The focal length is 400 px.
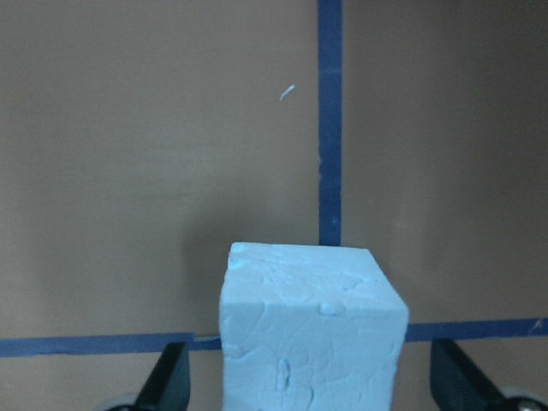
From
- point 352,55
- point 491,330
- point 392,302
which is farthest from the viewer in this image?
point 491,330

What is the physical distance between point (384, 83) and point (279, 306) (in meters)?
0.102

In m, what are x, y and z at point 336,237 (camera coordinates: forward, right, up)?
(0.179, 0.027, -0.014)

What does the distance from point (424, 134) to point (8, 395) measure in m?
0.232

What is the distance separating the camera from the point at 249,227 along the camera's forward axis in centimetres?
17.7

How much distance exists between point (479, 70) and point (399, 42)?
0.036 metres

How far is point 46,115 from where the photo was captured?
164 mm

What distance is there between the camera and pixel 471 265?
18.3 cm

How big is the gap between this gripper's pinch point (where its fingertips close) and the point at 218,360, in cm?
5.4

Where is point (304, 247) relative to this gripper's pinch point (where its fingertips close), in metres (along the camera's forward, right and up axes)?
(0.014, 0.000, 0.040)

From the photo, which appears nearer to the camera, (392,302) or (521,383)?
(392,302)

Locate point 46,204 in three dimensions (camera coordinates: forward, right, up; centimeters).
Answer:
(17.2, -10.0, 0.1)

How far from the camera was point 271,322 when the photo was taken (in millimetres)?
122

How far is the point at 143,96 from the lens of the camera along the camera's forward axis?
16.3cm

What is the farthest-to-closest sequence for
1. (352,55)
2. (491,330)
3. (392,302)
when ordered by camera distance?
(491,330)
(352,55)
(392,302)

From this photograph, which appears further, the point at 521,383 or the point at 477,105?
the point at 521,383

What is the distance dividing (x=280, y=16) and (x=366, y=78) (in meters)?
0.043

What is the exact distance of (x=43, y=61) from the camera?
0.159 meters

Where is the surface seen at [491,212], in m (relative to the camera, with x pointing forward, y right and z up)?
(0.178, 0.097, -0.003)

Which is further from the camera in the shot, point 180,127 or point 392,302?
point 180,127

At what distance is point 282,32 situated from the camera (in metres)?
0.159

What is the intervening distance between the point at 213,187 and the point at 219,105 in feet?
0.113

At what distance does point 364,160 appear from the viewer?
17.1cm

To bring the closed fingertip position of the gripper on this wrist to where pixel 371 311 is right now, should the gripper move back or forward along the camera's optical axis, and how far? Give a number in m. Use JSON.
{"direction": "back", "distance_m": 0.038}

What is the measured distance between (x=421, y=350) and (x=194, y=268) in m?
0.116

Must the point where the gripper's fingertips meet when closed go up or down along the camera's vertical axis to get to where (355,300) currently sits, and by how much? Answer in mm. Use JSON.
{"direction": "up", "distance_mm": 28}

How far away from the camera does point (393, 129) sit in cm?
16.8
